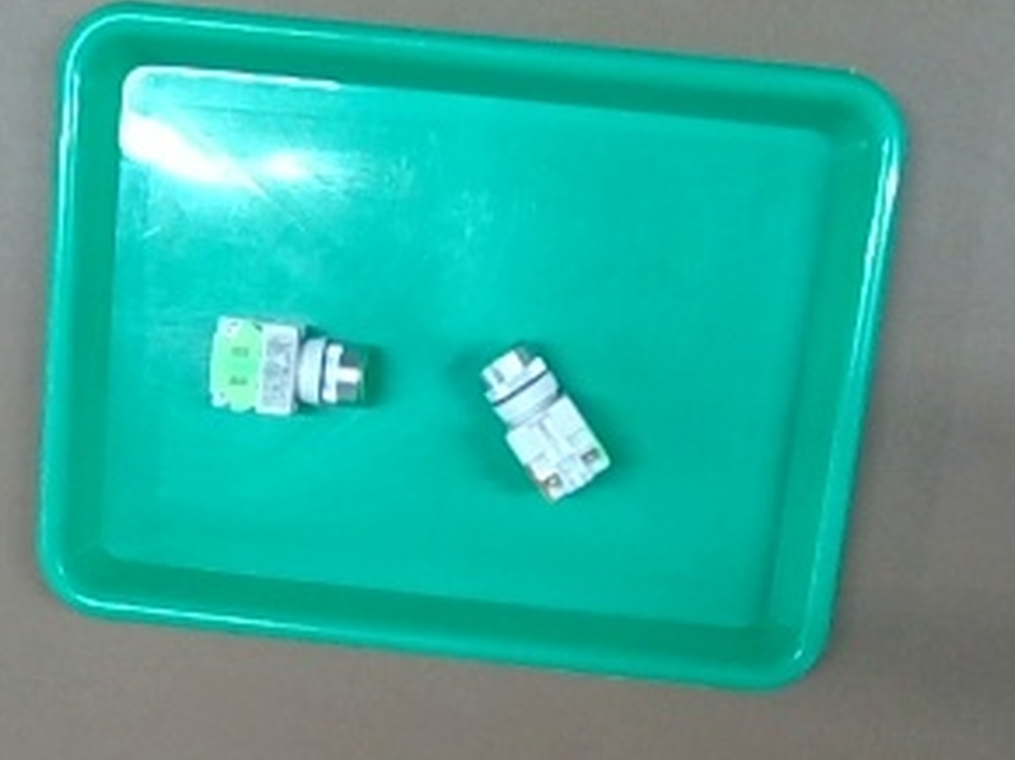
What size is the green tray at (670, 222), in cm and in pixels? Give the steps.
Real size ≈ 33.5 cm
Edge pixels: (54, 309), (866, 385)
Apparent size = √((866 - 54)² + (385 - 309)²) = 816 px
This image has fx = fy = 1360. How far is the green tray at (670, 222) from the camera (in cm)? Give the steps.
Depth = focal length × real size / apparent size = 1360 × 33.5 / 816 = 55.8 cm
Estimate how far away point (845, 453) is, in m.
0.558
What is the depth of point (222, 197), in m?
0.572
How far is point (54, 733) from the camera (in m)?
0.624
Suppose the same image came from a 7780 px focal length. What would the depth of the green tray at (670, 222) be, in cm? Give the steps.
Depth = focal length × real size / apparent size = 7780 × 33.5 / 816 = 319.4 cm
